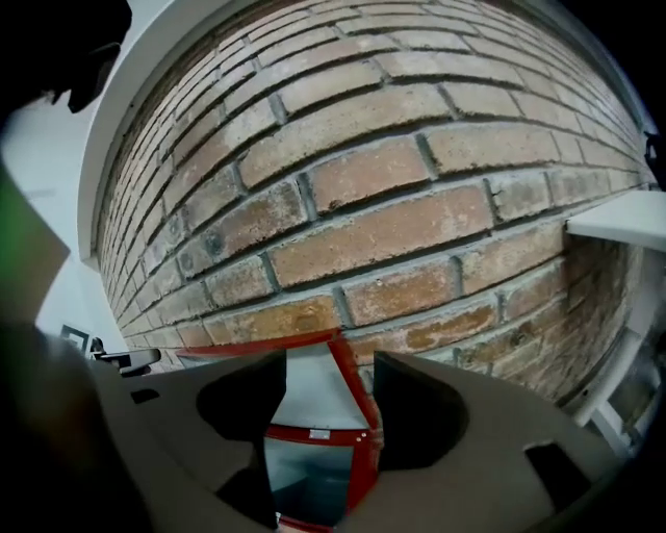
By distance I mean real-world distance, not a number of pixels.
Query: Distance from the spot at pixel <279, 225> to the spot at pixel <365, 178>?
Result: 9.3 centimeters.
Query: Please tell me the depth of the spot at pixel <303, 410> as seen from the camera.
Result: 21.6 centimeters.
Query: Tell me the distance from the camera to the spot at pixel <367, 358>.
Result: 16.8 centimeters.
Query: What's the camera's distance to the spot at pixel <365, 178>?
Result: 12.6 centimeters.
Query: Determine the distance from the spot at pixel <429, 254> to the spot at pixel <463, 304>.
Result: 7.0 centimeters.
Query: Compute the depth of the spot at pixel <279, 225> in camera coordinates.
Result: 14.9 centimeters.
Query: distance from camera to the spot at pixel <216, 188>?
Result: 15.3 centimeters.
